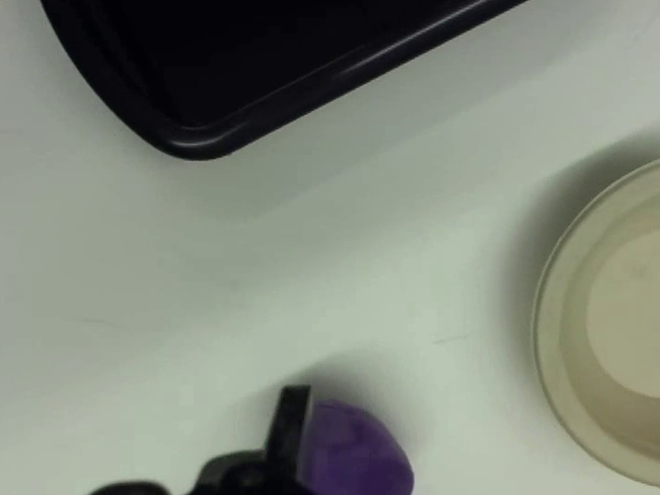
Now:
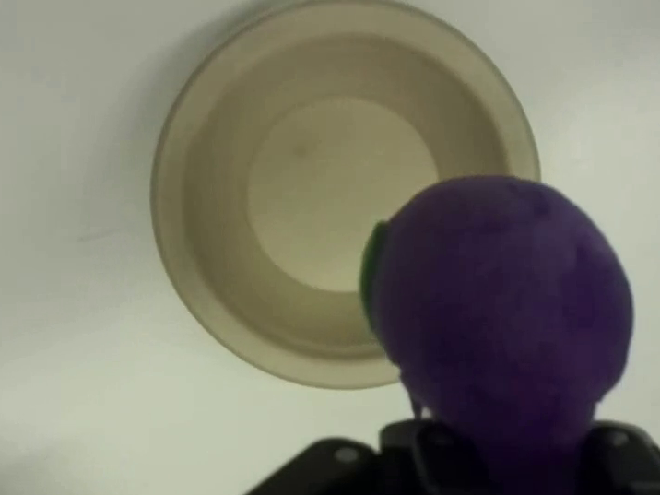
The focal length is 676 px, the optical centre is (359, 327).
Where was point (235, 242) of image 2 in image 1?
[579, 348]
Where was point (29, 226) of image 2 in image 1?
[400, 325]
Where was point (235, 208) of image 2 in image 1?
[579, 318]
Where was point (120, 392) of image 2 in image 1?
[448, 473]
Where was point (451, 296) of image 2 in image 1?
moved
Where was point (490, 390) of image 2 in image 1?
moved
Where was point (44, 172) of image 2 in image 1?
[421, 282]
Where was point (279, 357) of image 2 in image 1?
[625, 453]
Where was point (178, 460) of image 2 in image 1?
out of view
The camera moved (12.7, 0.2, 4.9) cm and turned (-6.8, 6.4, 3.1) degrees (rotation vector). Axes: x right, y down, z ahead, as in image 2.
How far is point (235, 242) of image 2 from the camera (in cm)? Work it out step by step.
Match in image 1: (579, 348)
Lens distortion: small
Corrected for the turn = (579, 348) rotated by (6.8, -6.4, -3.1) degrees = (497, 258)
Disparity in x = 497 − 235 = 262 px
Pixels from centre = 497 − 359 = 138 px
Depth = (focal length × move right − pixels from centre × move ahead) ÷ disparity = (676 × 12.7 − 138 × 4.9) ÷ 262 = (8585.2 − 676.2) ÷ 262 = 7909 ÷ 262 = 30.2 cm
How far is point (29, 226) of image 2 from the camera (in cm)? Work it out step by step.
Match in image 1: (400, 325)
Lens distortion: small
Corrected for the turn = (400, 325) rotated by (6.8, -6.4, -3.1) degrees = (322, 244)
Disparity in x = 322 − 29 = 293 px
Pixels from centre = 322 − 359 = -37 px
Depth = (focal length × move right − pixels from centre × move ahead) ÷ disparity = (676 × 12.7 − (-37) × 4.9) ÷ 293 = (8585.2 − (-181.3)) ÷ 293 = 8766.5 ÷ 293 = 29.9 cm
